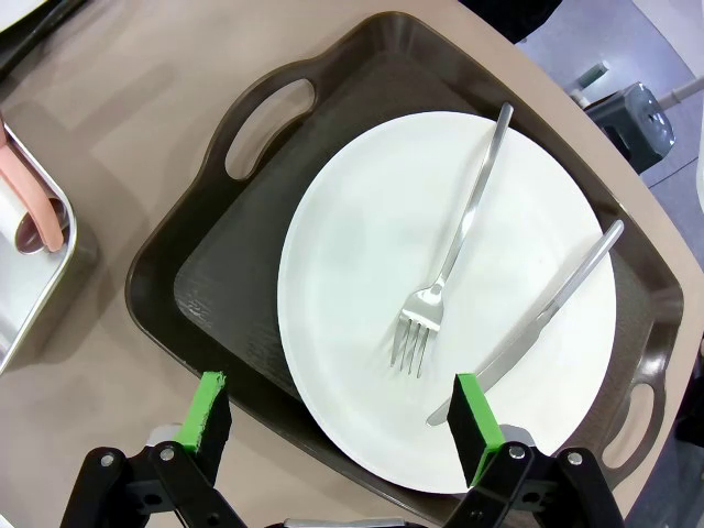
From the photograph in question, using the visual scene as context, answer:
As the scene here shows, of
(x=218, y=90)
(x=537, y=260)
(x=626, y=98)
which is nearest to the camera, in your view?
(x=218, y=90)

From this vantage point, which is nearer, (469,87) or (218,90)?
(218,90)

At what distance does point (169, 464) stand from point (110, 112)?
10.00 inches

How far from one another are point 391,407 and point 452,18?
12.66 inches

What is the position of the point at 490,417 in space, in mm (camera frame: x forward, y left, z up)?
(107, -40, -43)

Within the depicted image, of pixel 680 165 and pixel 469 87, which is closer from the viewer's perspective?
pixel 469 87

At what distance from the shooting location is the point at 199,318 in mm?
230

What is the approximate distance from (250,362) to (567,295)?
0.22 m

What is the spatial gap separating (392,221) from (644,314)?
10.28 inches

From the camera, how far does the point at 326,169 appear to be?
235 millimetres

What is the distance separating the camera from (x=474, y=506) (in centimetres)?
7.3

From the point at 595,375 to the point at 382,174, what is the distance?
0.22 m

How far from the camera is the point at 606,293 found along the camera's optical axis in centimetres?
27.2

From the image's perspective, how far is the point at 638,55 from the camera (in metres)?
1.48

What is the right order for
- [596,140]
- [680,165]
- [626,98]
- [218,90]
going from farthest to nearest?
[680,165], [626,98], [596,140], [218,90]

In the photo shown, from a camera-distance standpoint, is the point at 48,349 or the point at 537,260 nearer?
the point at 48,349

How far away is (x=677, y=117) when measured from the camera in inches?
59.08

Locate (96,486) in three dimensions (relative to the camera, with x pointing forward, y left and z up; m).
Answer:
(0.069, 0.060, -0.050)

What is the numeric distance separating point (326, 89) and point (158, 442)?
0.814ft

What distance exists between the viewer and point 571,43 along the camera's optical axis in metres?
1.36

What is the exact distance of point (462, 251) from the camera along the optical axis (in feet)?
0.86

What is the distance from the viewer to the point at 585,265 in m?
0.27

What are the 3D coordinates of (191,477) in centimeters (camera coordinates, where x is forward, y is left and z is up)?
(7.8, 3.7, -4.7)
